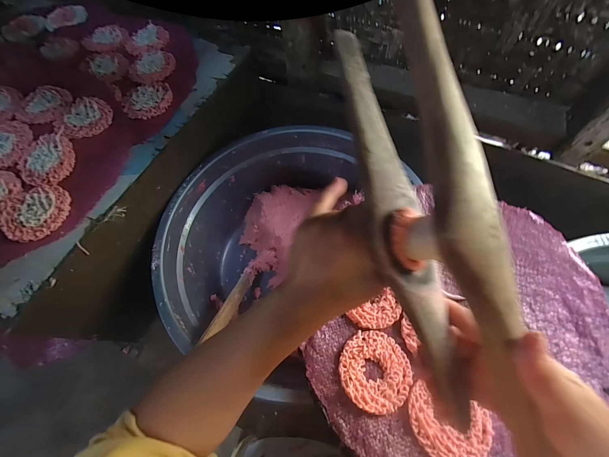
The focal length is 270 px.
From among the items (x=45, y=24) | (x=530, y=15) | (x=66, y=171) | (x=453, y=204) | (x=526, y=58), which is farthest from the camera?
(x=45, y=24)

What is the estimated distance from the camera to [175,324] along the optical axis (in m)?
0.346

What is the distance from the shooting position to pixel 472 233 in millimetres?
145

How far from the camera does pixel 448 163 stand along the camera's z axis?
0.148 m

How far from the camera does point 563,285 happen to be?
32.4cm

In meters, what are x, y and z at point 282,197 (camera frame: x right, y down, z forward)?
(-0.044, -0.063, 0.545)

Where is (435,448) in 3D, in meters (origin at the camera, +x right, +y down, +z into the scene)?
(0.131, 0.220, 0.271)

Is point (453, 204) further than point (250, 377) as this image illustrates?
No

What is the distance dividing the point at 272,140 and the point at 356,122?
32.8 centimetres

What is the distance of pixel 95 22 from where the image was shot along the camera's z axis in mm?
507

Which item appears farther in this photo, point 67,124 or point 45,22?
point 45,22

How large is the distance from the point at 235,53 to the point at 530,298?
0.571 meters

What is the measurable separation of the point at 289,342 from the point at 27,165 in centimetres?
43.8

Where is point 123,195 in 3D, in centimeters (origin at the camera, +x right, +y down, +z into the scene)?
(-23.8, -4.3, 35.5)

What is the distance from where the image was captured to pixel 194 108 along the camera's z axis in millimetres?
417

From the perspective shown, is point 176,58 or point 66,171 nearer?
point 66,171

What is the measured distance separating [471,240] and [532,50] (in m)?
0.535

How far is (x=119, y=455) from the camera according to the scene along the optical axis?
0.614 feet

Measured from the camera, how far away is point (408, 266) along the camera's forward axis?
18.9 cm

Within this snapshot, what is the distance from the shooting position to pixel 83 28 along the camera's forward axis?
49.3 centimetres

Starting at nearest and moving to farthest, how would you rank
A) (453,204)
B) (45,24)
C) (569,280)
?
(453,204) < (569,280) < (45,24)

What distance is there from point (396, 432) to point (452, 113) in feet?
1.009

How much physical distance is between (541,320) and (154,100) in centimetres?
60.7
